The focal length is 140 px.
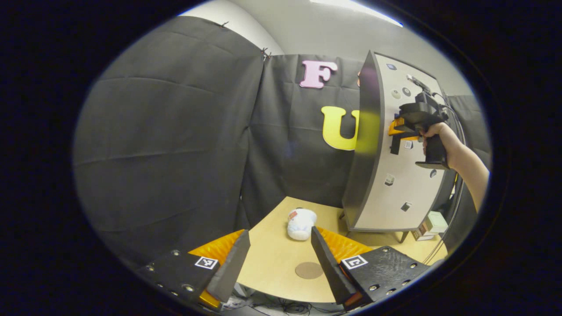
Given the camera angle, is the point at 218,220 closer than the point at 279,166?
Yes

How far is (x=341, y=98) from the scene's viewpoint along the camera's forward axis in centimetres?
87.3

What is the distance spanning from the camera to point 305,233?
0.528 m

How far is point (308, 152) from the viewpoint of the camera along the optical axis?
97.2 cm

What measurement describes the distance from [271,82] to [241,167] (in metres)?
0.835

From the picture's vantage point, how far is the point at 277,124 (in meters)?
1.014

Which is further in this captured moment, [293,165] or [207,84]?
[293,165]

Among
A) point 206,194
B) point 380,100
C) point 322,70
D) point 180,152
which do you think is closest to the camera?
point 380,100

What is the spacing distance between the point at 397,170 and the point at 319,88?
875 millimetres

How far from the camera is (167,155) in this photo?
519 millimetres

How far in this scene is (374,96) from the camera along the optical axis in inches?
16.05

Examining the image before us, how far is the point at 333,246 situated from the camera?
9.9 cm

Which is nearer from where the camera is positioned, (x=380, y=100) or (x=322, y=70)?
(x=380, y=100)

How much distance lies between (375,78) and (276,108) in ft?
2.532

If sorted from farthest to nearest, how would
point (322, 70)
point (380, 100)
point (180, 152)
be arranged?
point (322, 70) → point (180, 152) → point (380, 100)

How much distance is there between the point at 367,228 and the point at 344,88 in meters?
1.045

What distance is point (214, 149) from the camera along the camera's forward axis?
2.563ft

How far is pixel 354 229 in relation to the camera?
0.441 meters

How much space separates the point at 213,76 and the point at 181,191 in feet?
2.578

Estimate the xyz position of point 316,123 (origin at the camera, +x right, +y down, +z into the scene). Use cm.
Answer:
(26.0, -30.5, 94.1)

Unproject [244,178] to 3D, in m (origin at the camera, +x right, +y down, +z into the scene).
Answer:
(-0.284, 0.166, 1.107)

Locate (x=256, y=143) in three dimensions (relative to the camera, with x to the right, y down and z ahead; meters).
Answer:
(-0.180, -0.151, 1.073)

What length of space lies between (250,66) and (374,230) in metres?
1.450
